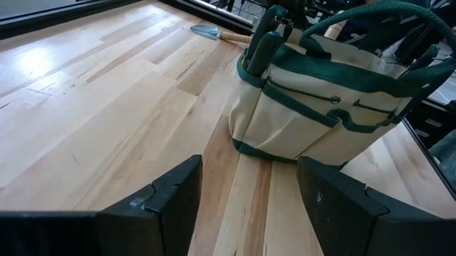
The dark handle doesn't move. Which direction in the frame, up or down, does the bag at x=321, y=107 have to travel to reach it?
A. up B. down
A
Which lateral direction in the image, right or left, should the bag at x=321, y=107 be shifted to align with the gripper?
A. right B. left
B
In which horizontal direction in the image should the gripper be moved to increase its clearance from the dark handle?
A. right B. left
B
